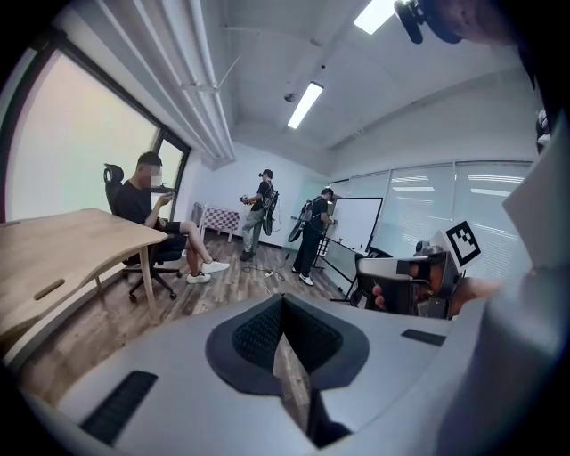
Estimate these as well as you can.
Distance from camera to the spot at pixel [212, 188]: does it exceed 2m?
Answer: yes
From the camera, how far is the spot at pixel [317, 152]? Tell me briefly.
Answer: Roughly 3.63m from the viewpoint.
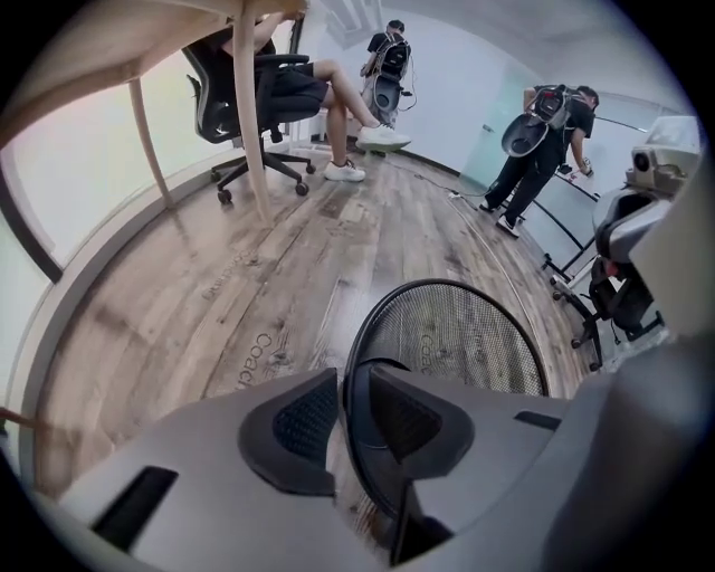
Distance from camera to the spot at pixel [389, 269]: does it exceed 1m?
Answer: no
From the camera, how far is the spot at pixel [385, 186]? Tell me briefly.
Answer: Roughly 1.12m from the viewpoint.
